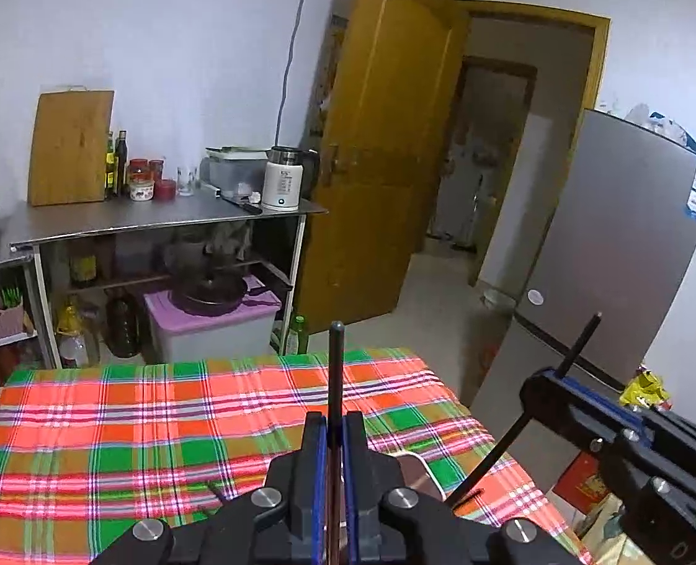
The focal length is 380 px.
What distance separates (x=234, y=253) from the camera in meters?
1.720

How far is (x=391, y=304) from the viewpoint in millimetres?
2439

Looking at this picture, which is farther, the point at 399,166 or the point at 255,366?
the point at 399,166

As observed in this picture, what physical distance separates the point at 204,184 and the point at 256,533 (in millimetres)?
1713

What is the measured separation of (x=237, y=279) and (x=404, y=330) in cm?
110.9

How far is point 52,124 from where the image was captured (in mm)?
1026

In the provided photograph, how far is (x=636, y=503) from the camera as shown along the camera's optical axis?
0.243ft

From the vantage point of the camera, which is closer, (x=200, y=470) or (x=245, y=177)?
(x=200, y=470)

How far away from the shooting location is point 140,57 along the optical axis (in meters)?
1.171

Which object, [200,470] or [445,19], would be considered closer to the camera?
[200,470]

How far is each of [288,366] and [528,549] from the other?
23.74 inches

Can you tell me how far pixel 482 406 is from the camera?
140.5 centimetres

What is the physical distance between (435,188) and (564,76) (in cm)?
165.9

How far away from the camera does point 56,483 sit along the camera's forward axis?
303 mm

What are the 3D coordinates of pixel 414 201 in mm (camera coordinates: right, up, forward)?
(379, 467, 2126)

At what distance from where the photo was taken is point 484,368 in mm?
2093

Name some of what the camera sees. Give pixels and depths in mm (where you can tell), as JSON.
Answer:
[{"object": "plaid tablecloth", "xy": [144, 447], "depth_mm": 400}, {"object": "yellow door", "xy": [378, 137], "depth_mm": 1733}, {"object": "grey fridge", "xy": [607, 262], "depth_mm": 999}, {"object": "pink utensil holder", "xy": [419, 469], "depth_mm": 321}, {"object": "black chopstick", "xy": [334, 366]}, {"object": "steel counter", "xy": [144, 219], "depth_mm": 1124}]

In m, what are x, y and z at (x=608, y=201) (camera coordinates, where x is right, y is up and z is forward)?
(0.809, 0.274, 0.970)
